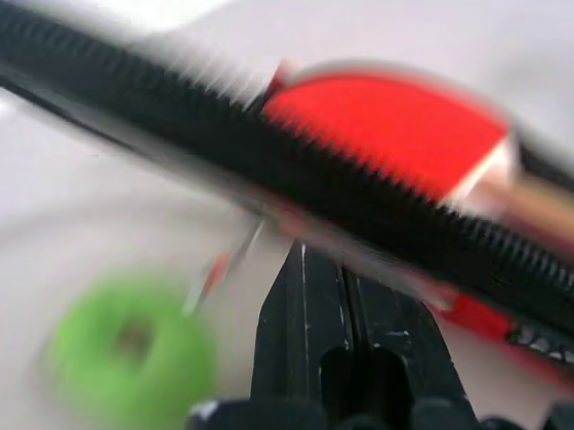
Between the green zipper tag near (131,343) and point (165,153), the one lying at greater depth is the green zipper tag near (131,343).
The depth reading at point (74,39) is 5.3cm.
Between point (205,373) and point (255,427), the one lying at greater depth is point (205,373).
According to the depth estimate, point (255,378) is 6.3cm from the camera.
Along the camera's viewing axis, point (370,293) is 6.8cm out.
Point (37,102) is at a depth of 5.8cm.
